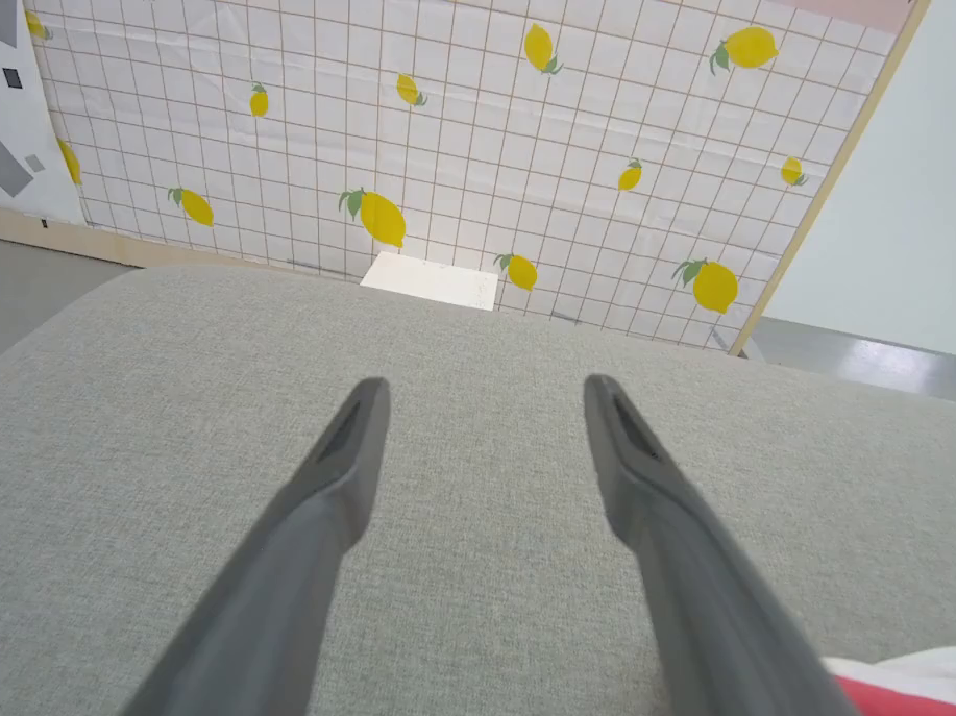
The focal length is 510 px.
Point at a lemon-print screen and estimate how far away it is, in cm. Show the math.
Pixel: (429, 137)
Edge pixels: (83, 176), (836, 176)
Apparent size = 836 − 83 = 753 px
Actual size ≈ 123.4 cm
Depth = focal length × actual size ÷ apparent size = 510 × 123.4 ÷ 753 = 83.6 cm
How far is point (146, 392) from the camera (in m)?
0.286
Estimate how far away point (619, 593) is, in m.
0.219
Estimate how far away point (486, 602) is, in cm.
20.9
